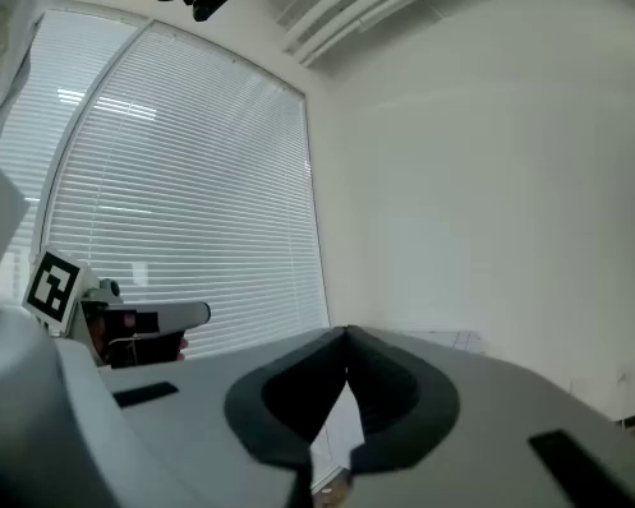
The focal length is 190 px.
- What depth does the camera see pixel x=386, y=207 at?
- Approx. 0.997 meters
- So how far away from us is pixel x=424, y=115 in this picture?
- Approx. 0.780 meters
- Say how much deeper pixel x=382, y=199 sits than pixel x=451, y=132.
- Approx. 0.320 meters
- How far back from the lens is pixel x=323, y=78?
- Approx. 1.270 meters
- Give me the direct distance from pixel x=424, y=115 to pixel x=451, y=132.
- Approx. 0.194 meters
